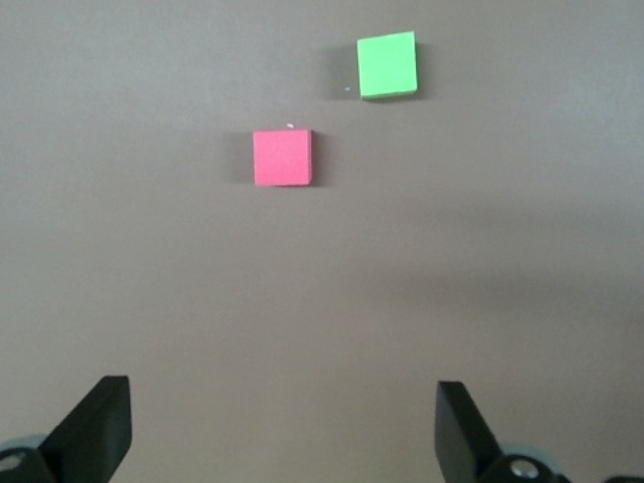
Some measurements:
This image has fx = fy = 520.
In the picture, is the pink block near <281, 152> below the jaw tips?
No.
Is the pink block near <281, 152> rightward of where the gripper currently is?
No.
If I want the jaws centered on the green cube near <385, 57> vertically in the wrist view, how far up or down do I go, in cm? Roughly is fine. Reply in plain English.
A correction of 19cm up.
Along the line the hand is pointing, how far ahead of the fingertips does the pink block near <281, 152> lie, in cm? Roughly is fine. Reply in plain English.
41cm more.
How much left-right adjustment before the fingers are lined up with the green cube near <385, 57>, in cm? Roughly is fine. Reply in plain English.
About 8cm to the right.
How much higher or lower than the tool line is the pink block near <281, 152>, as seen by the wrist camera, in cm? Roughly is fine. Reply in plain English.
Target offset 9cm up.
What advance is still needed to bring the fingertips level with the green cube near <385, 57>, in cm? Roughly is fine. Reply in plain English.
Estimated 40cm.
